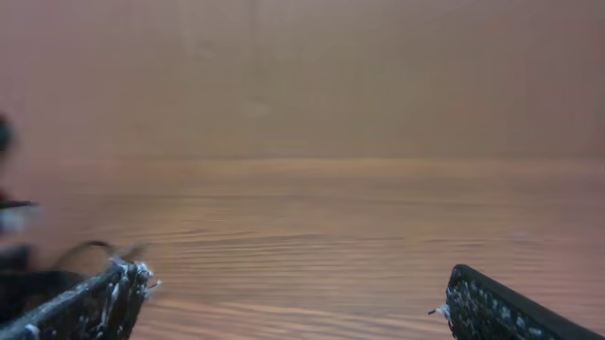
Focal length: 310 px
> What is the distance between the camera and pixel (530, 186), in cm? Roughly is fine.
49
> Depth reading at pixel (295, 109), in cm? Roughly is fine.
61
> Estimate the distance from the camera to pixel (464, 276). Use cm. Roughly is fine.
9
> Which would the camera see as farther away: pixel (279, 280) or pixel (233, 139)?
pixel (233, 139)
> Can you tell how far pixel (57, 208) is from the camera, in cm? Roughly is fine.
52
